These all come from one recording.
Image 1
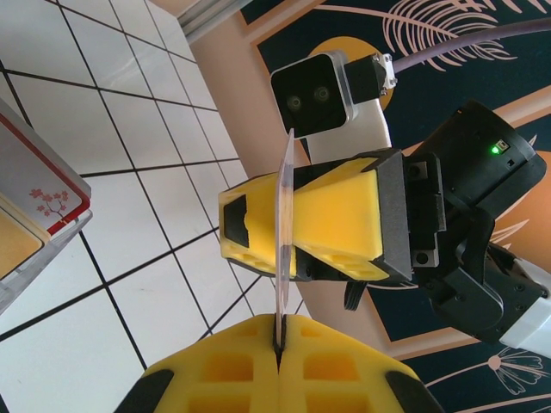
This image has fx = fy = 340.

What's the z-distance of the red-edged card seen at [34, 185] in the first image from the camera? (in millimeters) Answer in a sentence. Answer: Its depth is about 197 mm.
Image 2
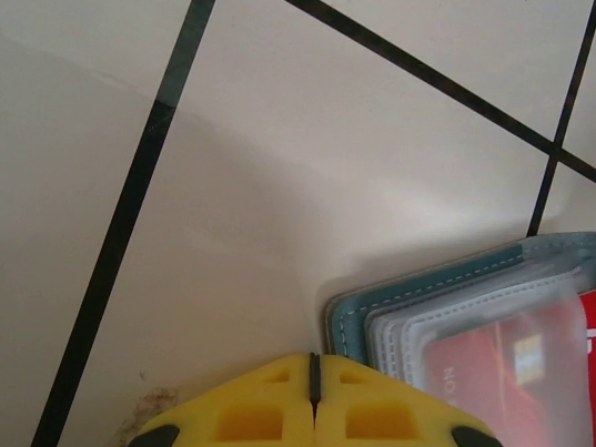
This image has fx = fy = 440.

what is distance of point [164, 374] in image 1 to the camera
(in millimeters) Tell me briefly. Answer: Maybe 62 mm.
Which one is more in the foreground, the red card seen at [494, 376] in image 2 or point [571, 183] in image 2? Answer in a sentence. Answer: The red card seen at [494, 376] in image 2 is closer to the camera.
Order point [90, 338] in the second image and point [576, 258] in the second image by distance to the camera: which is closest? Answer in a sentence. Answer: Point [90, 338] in the second image is nearer the lens.
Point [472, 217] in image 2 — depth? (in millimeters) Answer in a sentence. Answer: I'd say 110 mm.
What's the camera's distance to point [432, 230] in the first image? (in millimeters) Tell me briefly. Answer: Looks like 171 mm.
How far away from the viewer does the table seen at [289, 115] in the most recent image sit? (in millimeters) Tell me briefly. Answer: Around 89 mm.
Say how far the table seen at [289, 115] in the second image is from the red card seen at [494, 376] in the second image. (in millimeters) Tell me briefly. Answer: 73 mm or so.
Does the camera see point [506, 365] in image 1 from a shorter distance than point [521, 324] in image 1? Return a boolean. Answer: false
